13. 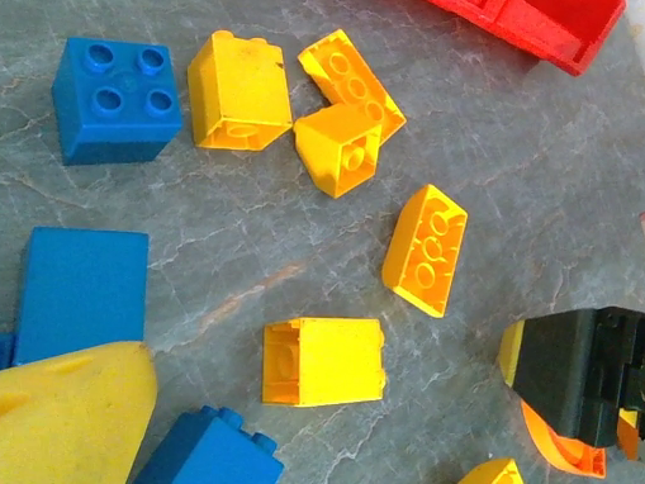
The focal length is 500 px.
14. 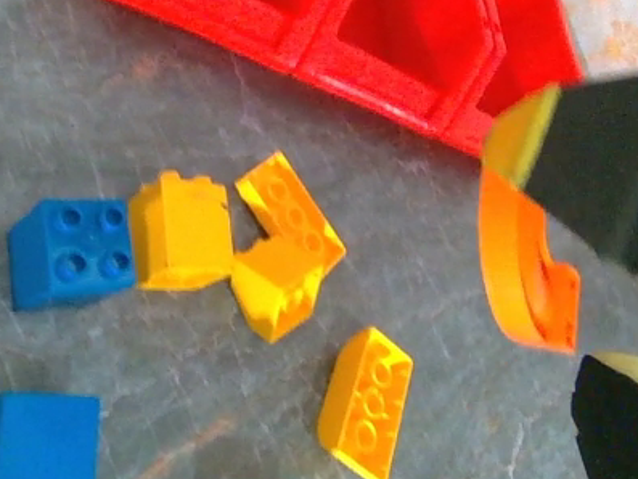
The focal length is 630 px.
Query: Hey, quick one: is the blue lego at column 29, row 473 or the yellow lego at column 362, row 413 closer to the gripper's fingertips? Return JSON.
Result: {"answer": "blue lego"}
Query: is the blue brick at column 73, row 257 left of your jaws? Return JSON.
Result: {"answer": true}
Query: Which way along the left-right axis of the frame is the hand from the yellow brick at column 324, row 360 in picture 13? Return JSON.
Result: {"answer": "right"}
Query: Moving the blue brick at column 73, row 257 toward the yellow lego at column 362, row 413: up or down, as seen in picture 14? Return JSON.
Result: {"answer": "down"}
